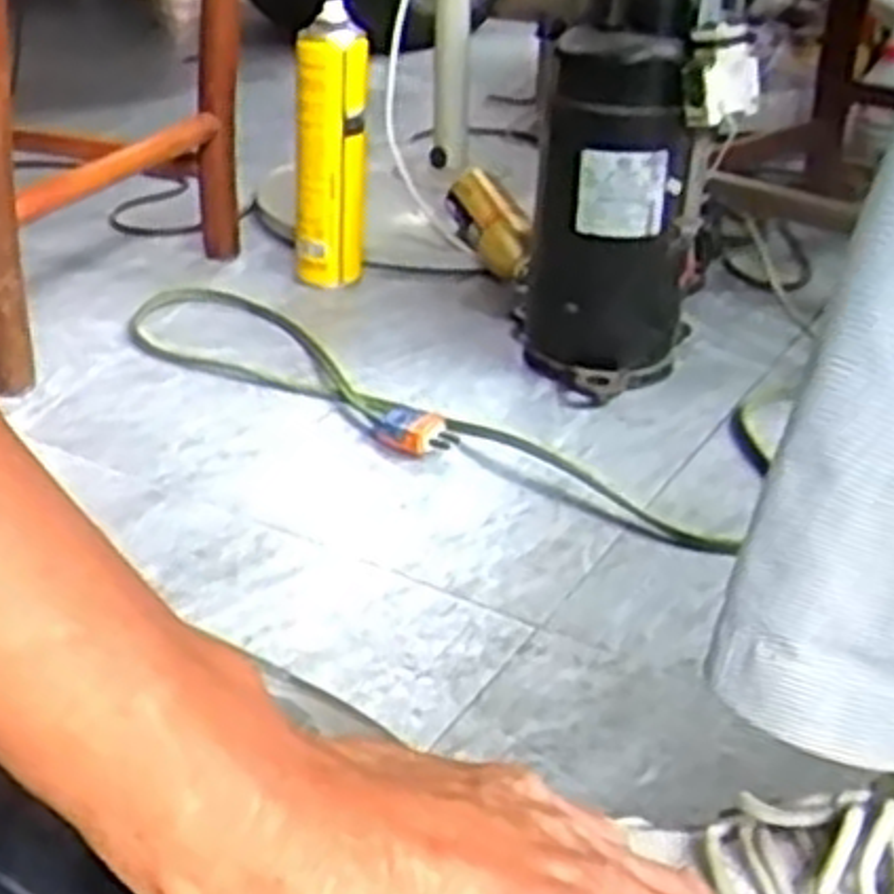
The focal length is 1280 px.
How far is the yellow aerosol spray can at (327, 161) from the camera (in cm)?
123.5
